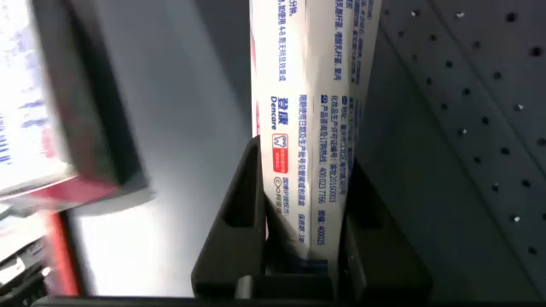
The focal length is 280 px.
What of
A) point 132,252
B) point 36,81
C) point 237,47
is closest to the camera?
point 36,81

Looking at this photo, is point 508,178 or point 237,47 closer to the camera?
point 508,178

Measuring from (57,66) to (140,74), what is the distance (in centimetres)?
5.9

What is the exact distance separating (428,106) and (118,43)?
26.1cm

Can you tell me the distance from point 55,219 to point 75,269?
3.6cm

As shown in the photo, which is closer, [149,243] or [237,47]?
[149,243]

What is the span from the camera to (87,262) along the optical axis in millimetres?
189

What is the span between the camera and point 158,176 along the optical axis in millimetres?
206

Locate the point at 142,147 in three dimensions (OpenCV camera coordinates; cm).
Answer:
(-9.7, -0.6, 21.1)

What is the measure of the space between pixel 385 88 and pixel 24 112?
24.2 cm

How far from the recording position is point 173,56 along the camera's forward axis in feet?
0.76

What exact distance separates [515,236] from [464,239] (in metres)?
0.03

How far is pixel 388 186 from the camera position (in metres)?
0.22

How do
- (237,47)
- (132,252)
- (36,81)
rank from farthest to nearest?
(237,47) > (132,252) > (36,81)

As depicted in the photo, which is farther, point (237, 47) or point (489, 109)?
point (237, 47)

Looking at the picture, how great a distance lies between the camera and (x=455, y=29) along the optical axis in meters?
0.20

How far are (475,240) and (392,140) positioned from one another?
0.10 meters

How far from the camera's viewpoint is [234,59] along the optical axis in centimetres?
23.7

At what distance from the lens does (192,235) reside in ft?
0.65

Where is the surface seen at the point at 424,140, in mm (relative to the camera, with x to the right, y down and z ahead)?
(123, -12, 228)

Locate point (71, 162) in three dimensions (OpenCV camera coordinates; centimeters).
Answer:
(-10.5, 0.4, 14.7)

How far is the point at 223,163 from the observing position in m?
0.21

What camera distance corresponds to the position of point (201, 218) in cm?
20.0
